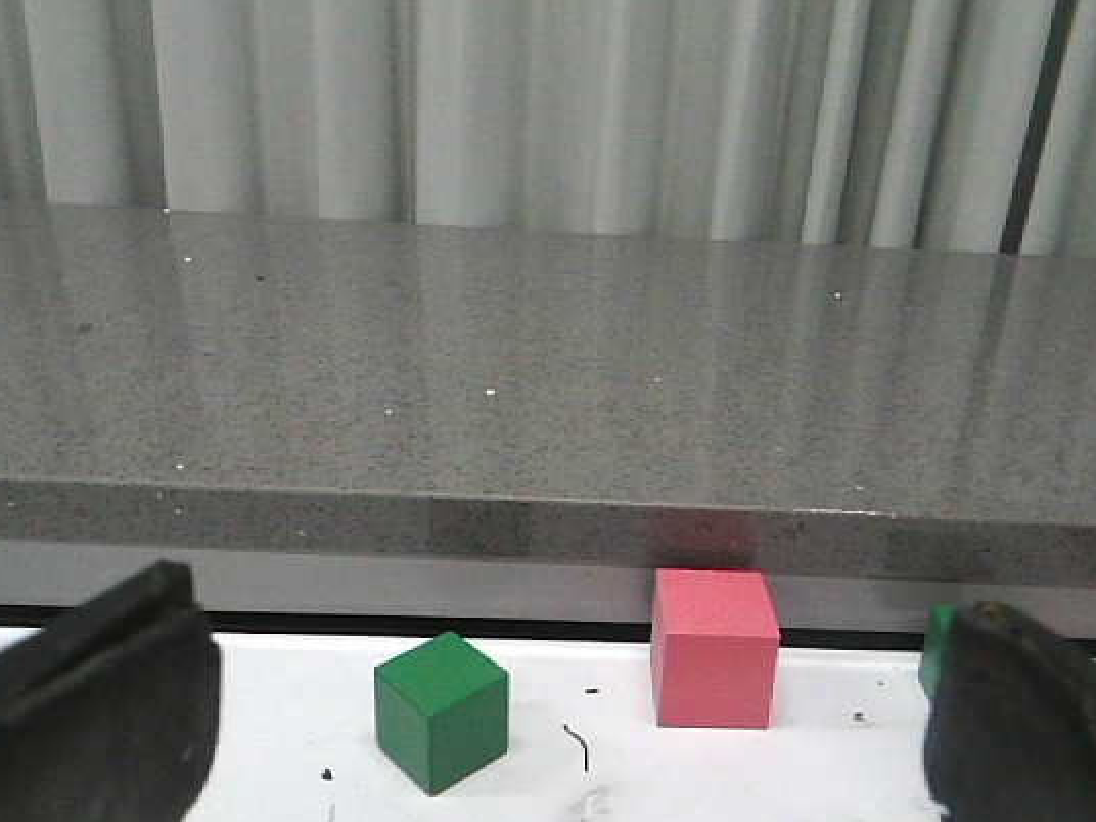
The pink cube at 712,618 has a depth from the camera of 20 inches.
